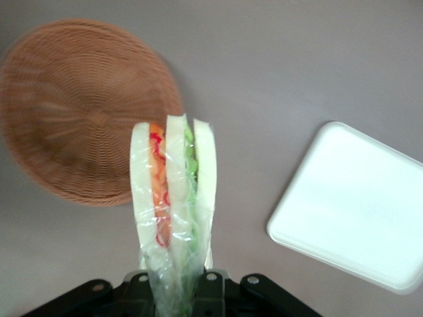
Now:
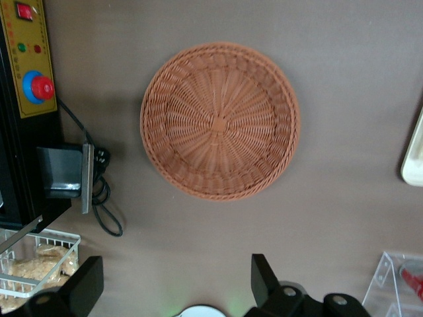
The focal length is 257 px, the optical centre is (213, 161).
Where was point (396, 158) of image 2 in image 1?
[267, 211]
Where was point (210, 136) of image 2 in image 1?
[85, 127]
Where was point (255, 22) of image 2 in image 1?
[168, 27]
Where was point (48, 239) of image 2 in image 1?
out of view
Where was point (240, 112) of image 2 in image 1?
[126, 113]
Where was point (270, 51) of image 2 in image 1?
[175, 63]
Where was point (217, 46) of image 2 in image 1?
[112, 31]
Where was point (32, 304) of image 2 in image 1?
on the gripper
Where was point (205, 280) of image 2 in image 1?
[35, 291]
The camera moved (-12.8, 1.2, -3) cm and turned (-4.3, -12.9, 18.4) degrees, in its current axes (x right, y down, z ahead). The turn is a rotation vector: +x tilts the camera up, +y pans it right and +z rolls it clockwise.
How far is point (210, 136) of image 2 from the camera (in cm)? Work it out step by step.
In image 1: (85, 127)
Lens distortion: small
Without the rotation = (85, 127) rotated by (4.3, 12.9, -18.4) degrees = (143, 141)
Parallax in x = 143 - 210 = -67 px
Pixels from centre = 143 - 213 = -70 px
Depth = (focal length * move right - pixels from centre * move ahead) / parallax = (257 * (-12.8) - (-70) * (-3)) / (-67) = (-3289.6 - 210) / (-67) = -3499.6 / (-67) = 52.2 cm
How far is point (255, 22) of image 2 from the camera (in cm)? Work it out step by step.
In image 1: (168, 27)
Lens distortion: small
Without the rotation = (168, 27) rotated by (4.3, 12.9, -18.4) degrees = (181, 19)
Parallax in x = 181 - 255 = -74 px
Pixels from centre = 181 - 213 = -32 px
Depth = (focal length * move right - pixels from centre * move ahead) / parallax = (257 * (-12.8) - (-32) * (-3)) / (-74) = (-3289.6 - 96) / (-74) = -3385.6 / (-74) = 45.8 cm
